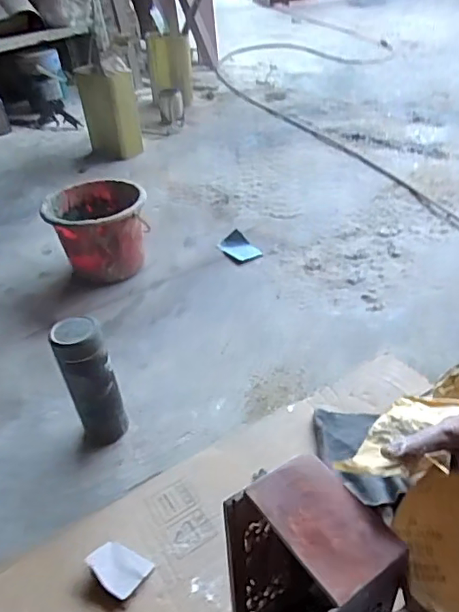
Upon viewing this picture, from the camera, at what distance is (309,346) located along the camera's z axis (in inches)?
38.01

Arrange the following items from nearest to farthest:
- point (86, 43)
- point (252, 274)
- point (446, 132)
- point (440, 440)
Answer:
point (440, 440), point (252, 274), point (446, 132), point (86, 43)

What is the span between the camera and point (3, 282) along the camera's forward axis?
1.188 metres

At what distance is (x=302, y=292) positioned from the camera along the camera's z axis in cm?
110.9

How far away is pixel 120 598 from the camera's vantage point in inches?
24.32

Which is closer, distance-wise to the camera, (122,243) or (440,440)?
(440,440)

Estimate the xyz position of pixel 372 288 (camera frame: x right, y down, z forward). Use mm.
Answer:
(307, -37, 1102)

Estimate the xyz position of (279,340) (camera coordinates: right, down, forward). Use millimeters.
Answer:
(96, 66, 988)

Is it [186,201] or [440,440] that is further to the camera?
[186,201]

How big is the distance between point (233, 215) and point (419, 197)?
1.631 ft

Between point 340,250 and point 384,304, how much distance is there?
8.77 inches

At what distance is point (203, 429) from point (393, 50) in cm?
231.7

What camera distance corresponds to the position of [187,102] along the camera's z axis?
2069 mm

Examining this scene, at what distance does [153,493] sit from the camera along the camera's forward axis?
72.9 centimetres

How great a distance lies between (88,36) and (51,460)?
1.780 meters

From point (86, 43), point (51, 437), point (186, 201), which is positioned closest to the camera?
point (51, 437)

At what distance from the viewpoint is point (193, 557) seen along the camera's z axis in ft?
2.152

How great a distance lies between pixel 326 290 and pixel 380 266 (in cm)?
15.0

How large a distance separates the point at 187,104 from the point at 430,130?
2.967ft

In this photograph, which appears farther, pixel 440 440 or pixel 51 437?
pixel 51 437

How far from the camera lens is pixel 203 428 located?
0.829 meters

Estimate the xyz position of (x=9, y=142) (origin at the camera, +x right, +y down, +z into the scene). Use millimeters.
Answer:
(-734, -548, 1832)

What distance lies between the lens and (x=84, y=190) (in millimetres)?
1199
